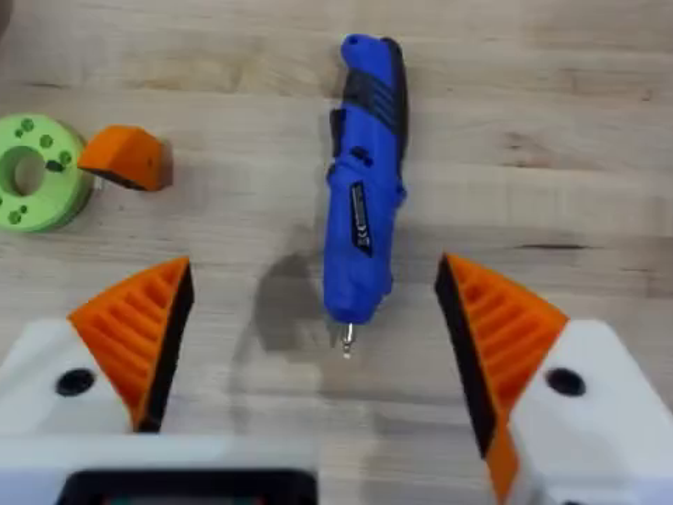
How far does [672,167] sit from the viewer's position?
396mm

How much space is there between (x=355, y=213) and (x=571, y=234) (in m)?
0.169

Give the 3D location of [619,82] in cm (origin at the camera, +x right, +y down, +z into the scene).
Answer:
(21.3, -12.9, 39.8)

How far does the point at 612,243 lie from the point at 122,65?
396 mm

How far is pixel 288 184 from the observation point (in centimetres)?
38.9

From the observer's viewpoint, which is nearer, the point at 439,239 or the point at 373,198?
the point at 373,198

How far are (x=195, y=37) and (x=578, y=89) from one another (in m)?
0.296

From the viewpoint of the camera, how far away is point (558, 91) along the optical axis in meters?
0.397

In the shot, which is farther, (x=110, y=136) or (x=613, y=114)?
(x=613, y=114)

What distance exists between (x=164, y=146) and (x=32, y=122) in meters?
0.096

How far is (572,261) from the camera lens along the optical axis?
0.392 m

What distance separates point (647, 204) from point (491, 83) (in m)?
0.146

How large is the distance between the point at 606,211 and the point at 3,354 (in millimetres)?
469

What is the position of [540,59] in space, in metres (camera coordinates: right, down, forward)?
(0.155, -0.147, 0.398)

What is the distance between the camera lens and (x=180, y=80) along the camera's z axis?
0.390 metres

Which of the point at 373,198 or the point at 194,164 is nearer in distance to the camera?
the point at 373,198

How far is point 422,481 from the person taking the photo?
384 millimetres

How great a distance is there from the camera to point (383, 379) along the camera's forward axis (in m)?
0.386

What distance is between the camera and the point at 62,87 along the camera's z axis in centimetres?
38.8

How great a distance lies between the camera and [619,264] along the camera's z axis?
39.3 centimetres

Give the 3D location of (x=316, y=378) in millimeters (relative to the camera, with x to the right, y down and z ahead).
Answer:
(-16, 94, 385)
